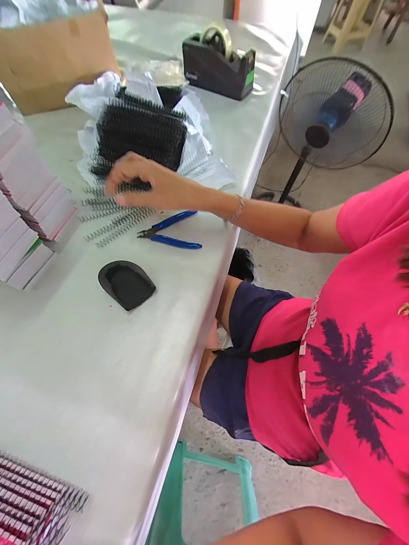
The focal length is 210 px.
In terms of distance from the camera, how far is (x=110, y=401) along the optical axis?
28.4cm

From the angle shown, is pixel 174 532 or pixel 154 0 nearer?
pixel 174 532

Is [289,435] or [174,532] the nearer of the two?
[289,435]

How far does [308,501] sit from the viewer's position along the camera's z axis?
820 mm

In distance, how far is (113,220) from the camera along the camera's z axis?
406 mm

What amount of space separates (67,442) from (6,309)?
0.216 metres

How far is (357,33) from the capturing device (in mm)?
1615

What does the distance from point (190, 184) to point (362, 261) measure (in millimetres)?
239

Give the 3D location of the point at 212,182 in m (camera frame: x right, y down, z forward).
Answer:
(0.017, -0.195, 0.452)

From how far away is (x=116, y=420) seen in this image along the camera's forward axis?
275 millimetres

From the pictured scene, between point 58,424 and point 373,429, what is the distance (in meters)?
0.357

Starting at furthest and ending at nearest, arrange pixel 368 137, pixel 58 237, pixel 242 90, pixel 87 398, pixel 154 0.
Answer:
pixel 154 0, pixel 368 137, pixel 242 90, pixel 58 237, pixel 87 398

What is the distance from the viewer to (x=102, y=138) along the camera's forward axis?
1.398 feet

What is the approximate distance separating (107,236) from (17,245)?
0.424ft

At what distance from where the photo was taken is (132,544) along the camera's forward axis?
0.757 feet

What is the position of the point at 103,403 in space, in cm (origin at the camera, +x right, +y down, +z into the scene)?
(-13.7, 17.8, 28.3)

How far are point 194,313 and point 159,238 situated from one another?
6.20 inches

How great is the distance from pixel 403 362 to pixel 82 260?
0.440 metres

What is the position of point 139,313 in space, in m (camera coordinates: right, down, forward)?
(-0.106, 0.066, 0.339)

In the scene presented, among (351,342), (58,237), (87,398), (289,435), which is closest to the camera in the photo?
(351,342)

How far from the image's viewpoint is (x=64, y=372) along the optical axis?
287mm

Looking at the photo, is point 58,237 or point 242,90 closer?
point 58,237

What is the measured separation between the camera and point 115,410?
0.919 ft
